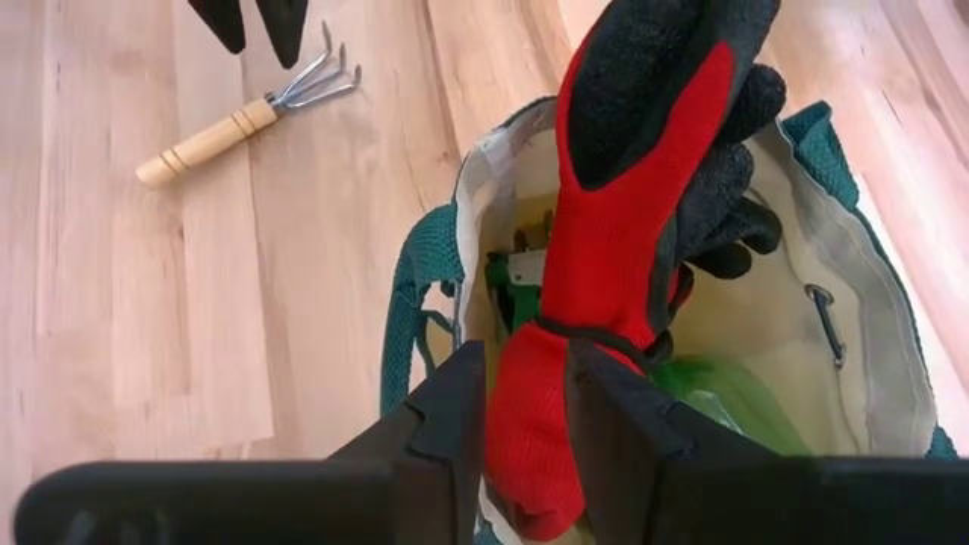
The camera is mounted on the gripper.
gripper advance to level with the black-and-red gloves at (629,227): 2.0 in.
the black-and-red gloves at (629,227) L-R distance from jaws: 1.4 in right.
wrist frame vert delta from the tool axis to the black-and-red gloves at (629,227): 0.6 in up.
